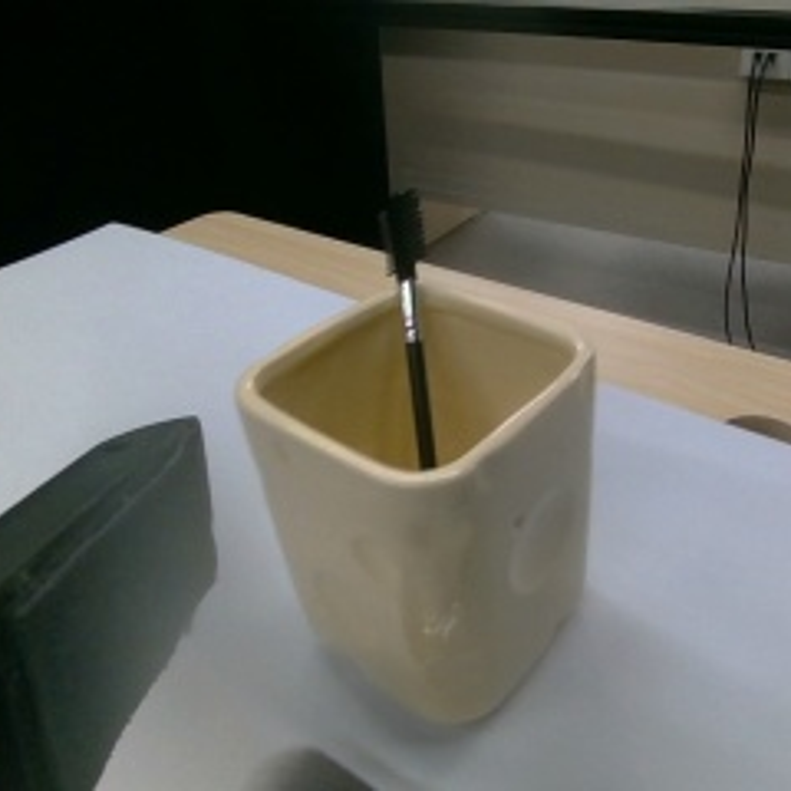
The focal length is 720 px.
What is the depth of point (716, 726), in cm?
22.2
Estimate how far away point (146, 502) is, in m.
0.074
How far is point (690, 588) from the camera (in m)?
0.266
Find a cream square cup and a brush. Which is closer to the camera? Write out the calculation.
Cream square cup: pixel (436, 552), depth ≈ 17.4 cm
Brush: pixel (400, 219), depth ≈ 23.1 cm
Depths: 17.4 < 23.1
Closer to the camera: cream square cup
